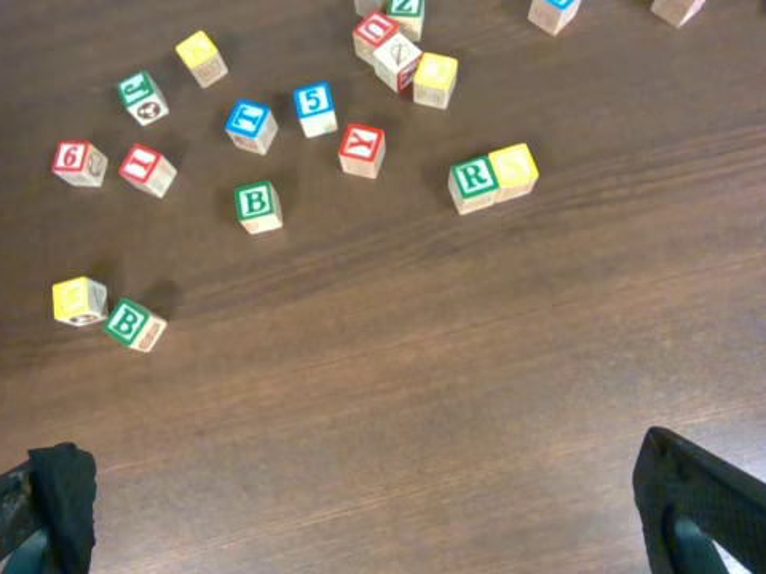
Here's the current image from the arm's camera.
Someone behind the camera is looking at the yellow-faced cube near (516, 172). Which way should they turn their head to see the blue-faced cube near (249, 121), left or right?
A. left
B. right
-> A.
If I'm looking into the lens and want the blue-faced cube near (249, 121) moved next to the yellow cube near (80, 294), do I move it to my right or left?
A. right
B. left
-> A.
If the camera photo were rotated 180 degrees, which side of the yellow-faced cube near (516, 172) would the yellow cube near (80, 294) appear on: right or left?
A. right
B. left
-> A.
